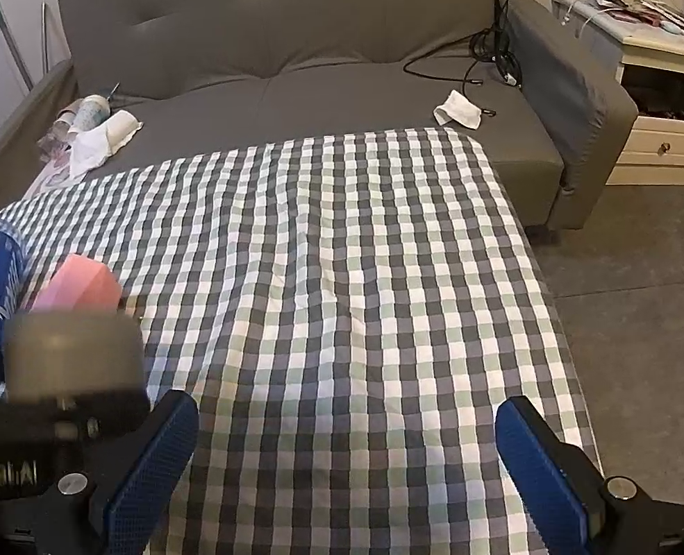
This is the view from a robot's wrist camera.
Prompt: Distance of the grey sofa near column 280, row 23 relative to pixel column 53, row 423 in metres? Leave out the unit.
Response: 1.061

Prompt: Has the grey sofa near column 280, row 23 got more than 1.4 m of space between it and the camera? True or false?
Response: false

Prompt: Estimate the camera's range to pixel column 293, row 399. I need it in metres. Leave out the unit.
Response: 0.226

Prompt: Depth to the nightstand near column 676, row 93, please. I need it in metres. Leave out the unit.
Response: 0.959

Prompt: Depth of pixel column 99, row 71 minus depth of pixel column 420, row 495 in metres? Leave out the unit.
Response: 0.782

